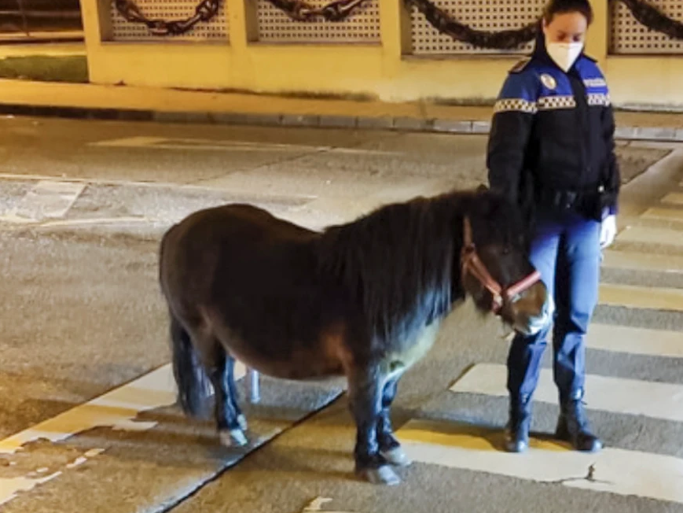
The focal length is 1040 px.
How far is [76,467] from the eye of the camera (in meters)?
5.00

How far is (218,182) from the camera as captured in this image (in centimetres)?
1196

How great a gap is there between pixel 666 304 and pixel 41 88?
1688cm

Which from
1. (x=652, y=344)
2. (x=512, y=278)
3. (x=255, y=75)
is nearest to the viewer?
(x=512, y=278)

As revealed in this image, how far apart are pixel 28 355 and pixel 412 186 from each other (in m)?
5.77

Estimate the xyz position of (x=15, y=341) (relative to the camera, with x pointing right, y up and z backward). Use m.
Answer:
(-2.06, -0.54, -6.86)

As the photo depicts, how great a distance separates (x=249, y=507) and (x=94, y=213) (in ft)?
21.3

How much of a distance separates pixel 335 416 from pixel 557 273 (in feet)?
4.89

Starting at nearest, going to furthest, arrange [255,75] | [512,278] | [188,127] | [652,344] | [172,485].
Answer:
1. [512,278]
2. [172,485]
3. [652,344]
4. [188,127]
5. [255,75]

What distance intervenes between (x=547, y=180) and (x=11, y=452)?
2.88m

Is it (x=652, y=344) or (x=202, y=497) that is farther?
(x=652, y=344)

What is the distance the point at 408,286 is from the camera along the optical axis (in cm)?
427

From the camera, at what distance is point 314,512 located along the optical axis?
447 cm

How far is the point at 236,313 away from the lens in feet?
15.3

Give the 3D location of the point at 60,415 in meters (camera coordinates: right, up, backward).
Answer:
(-1.47, -0.83, -5.67)

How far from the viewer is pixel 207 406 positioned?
5306 millimetres

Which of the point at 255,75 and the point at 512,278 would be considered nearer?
the point at 512,278

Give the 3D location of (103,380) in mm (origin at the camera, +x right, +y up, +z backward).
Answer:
(-1359, -710, -6154)

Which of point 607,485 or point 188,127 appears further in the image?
point 188,127

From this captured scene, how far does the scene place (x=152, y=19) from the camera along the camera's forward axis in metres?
21.7

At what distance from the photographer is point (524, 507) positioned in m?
4.42

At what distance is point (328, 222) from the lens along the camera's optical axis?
9707 mm

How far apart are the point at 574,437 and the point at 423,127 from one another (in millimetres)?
12177
